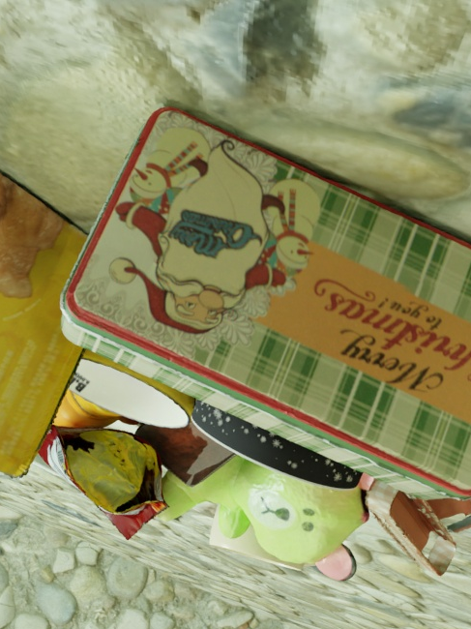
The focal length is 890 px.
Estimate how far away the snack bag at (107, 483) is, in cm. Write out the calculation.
Opposite edges: (52, 425), (152, 518)
Actual size ≈ 12.4 cm
Size in pixels = √((152 − 52)² + (518 − 425)²) = 137 px
Distance from the camera = focal length × actual size ÷ size in pixels = 890 × 12.4 ÷ 137 = 80.6 cm
